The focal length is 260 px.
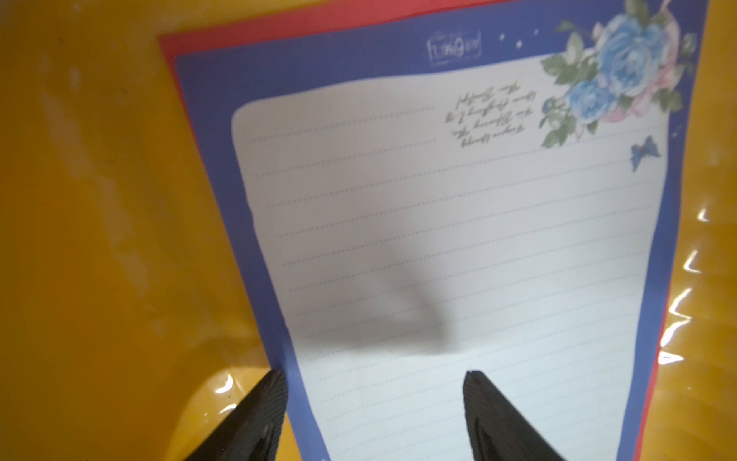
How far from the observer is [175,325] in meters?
0.088

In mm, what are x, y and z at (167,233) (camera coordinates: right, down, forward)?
(-63, 0, 80)

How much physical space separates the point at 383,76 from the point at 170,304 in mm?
97

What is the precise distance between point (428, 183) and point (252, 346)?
8.3 cm

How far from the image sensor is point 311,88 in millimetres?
74

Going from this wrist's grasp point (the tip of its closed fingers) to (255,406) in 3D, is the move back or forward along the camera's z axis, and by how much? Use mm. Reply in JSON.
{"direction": "back", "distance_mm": 21}

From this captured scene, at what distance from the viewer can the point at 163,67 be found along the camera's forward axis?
6.8 centimetres

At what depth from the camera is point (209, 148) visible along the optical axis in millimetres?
75

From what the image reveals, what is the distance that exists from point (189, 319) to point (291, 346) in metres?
0.036

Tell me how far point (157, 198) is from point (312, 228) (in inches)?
1.79

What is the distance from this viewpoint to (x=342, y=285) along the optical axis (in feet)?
0.305

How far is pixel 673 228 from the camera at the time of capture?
108 mm

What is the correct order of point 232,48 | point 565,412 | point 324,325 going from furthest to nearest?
1. point 565,412
2. point 324,325
3. point 232,48

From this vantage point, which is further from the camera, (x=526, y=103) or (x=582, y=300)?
(x=582, y=300)

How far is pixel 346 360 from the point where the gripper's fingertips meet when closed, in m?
0.013

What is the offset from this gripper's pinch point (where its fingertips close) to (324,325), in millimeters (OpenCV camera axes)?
(-18, -19, 1)

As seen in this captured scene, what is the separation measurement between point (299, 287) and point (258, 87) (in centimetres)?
5.9

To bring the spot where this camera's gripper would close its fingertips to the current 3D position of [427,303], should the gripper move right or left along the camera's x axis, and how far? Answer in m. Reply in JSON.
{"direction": "right", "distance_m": 0.021}

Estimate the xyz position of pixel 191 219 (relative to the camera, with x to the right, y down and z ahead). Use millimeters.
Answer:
(-56, -4, 80)

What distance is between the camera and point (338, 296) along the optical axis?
0.308ft

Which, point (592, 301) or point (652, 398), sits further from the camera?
point (652, 398)

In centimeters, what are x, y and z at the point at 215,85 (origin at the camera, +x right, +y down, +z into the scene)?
(-4.3, -3.9, 7.1)

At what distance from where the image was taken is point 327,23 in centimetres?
7.0

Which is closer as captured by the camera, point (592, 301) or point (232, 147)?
point (232, 147)

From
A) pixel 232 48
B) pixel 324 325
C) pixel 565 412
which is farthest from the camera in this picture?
pixel 565 412

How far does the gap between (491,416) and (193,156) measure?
0.353ft

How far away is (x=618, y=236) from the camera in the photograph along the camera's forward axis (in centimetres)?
10.2
